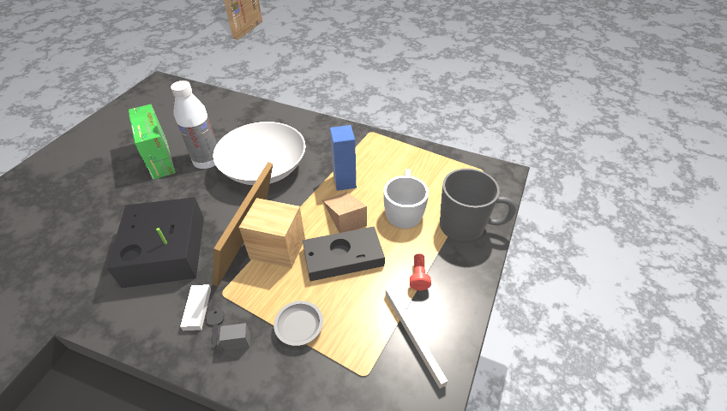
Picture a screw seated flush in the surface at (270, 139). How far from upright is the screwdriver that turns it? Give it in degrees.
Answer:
47 degrees.
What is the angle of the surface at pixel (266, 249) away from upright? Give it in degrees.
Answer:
0 degrees.
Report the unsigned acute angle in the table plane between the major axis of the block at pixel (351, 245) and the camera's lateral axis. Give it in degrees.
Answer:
14 degrees.
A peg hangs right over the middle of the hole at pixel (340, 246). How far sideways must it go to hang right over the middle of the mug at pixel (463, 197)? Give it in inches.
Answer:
8.0 inches.
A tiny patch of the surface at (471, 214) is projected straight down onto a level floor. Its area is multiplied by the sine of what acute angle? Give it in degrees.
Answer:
3 degrees.
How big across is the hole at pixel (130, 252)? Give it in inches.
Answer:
1.2 inches.
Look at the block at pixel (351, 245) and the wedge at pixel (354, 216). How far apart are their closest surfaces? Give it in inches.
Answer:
0.5 inches.
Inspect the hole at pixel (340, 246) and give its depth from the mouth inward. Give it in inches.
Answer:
0.6 inches.
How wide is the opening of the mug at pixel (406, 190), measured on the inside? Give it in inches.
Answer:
2.4 inches.
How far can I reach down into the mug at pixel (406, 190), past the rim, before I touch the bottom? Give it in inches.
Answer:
2.0 inches.
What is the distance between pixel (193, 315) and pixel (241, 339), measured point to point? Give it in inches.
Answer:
3.4 inches.
